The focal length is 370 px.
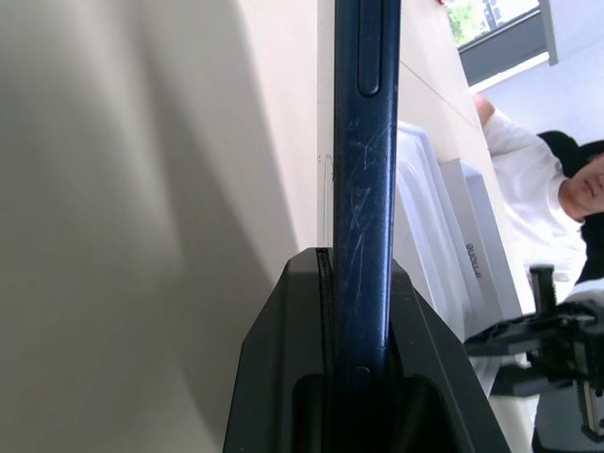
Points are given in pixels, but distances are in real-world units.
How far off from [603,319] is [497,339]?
0.218 ft

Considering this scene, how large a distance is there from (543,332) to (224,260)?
0.230 meters

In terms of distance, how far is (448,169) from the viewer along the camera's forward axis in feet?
1.021

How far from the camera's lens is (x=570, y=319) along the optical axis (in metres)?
0.238

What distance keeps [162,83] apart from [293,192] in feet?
0.202

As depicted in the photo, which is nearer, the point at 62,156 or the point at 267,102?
the point at 62,156

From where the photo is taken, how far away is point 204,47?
0.126 meters

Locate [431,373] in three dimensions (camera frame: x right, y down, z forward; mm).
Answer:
(20, 22, 57)

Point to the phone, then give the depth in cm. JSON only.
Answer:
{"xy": [364, 142], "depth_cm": 5.9}

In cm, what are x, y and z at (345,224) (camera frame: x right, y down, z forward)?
(0.7, -0.1, 5.9)

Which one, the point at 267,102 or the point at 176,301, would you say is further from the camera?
the point at 267,102

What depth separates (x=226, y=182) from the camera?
0.118 meters

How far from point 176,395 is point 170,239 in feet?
0.124

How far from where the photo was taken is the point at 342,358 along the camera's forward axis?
5.9 centimetres

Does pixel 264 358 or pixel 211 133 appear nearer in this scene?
pixel 264 358

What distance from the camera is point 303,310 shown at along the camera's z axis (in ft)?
0.227

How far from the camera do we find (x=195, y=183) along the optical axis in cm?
10.8

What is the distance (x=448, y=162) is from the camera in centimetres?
31.1
